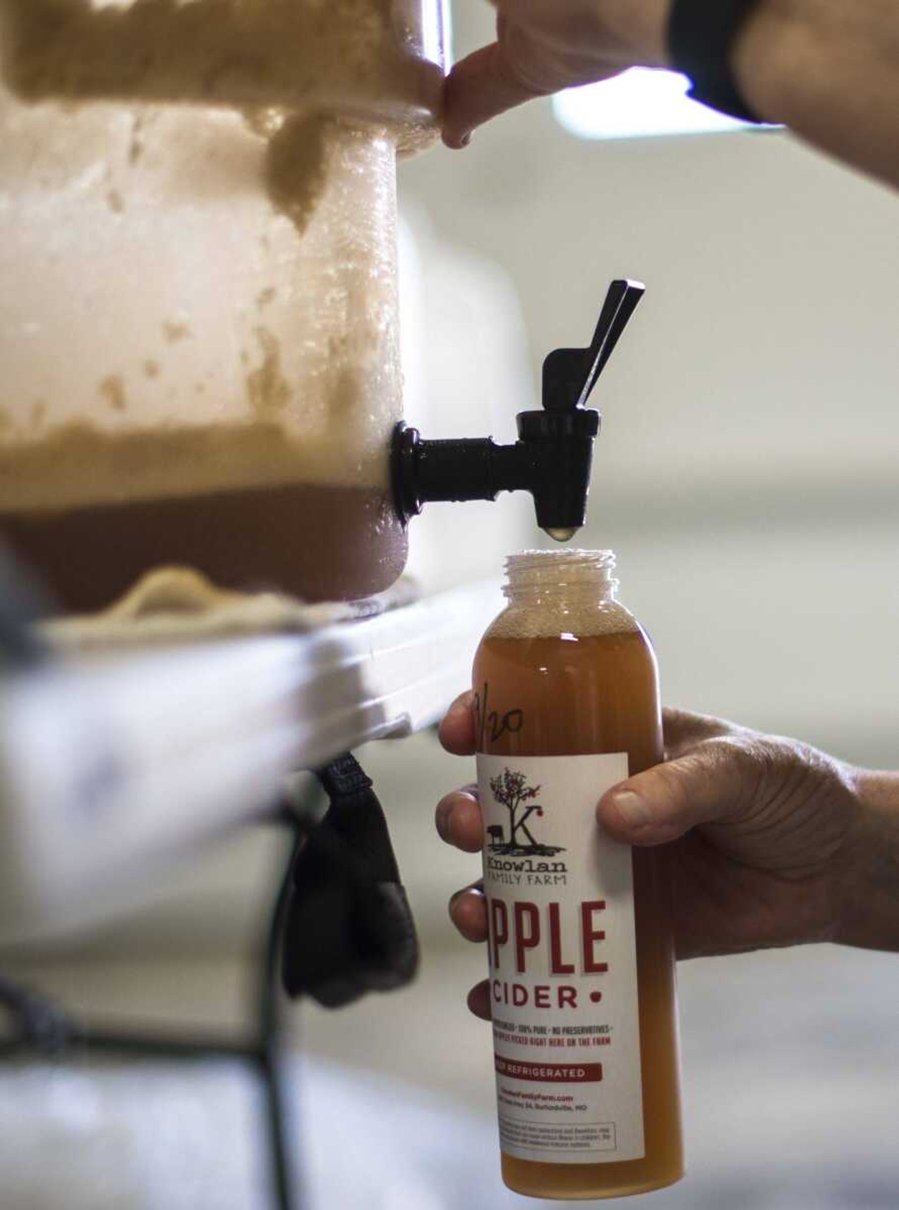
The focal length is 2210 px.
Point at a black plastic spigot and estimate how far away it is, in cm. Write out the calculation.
Location: (537, 443)
Endpoints: (403, 523), (644, 290)
Apparent size = √((644 - 403)² + (523 - 290)²) = 335 px
Real size ≈ 9.8 cm
Depth = focal length · real size / apparent size = 2210 · 9.8 / 335 = 64.7 cm
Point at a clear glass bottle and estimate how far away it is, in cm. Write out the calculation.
Location: (576, 890)
Endpoints: (551, 556), (595, 1194)
Apparent size = √((595 - 551)² + (1194 - 556)²) = 640 px
Real size ≈ 18.5 cm
Depth = focal length · real size / apparent size = 2210 · 18.5 / 640 = 63.9 cm
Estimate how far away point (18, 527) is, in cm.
57.5
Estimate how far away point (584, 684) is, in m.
0.638
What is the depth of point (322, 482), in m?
0.616
